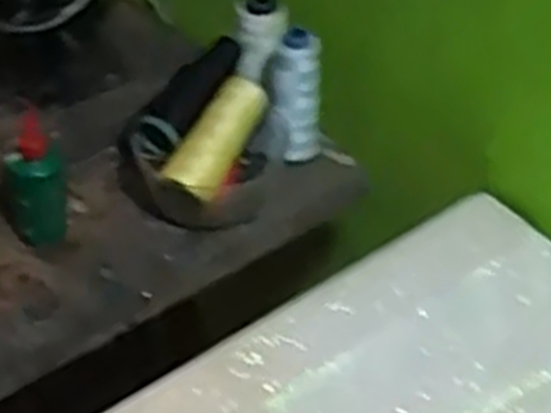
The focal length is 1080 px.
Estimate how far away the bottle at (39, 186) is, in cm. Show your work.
Edges: (34, 109), (34, 247)
Real size ≈ 10.8 cm
Size in the image = 247 − 109 = 138 px
Depth = focal length × real size / size in the image = 1080 × 10.8 / 138 = 84.5 cm
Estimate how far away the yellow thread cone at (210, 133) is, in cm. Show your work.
Edges: (255, 81), (183, 190)
Real size ≈ 10.4 cm
Size in the image = √((255 − 183)² + (190 − 81)²) = 131 px
Depth = focal length × real size / size in the image = 1080 × 10.4 / 131 = 85.7 cm
